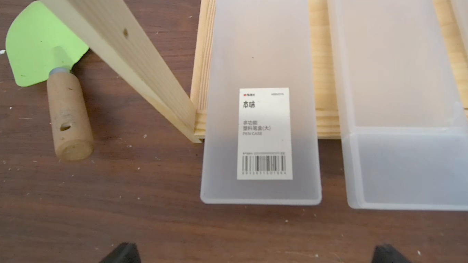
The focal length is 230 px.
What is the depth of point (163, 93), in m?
0.12
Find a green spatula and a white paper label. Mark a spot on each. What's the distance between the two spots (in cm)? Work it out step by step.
Green spatula: pixel (45, 48), depth ≈ 22.5 cm
White paper label: pixel (265, 122), depth ≈ 14.4 cm
Difference across the image ≈ 22.2 cm
Depth difference = 22.5 - 14.4 = 8.1 cm
Distance = √(difference across the image² + depth difference²) = √(22.2² + 8.1²) = 23.6 cm
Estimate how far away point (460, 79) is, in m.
0.18
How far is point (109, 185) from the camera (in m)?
0.19
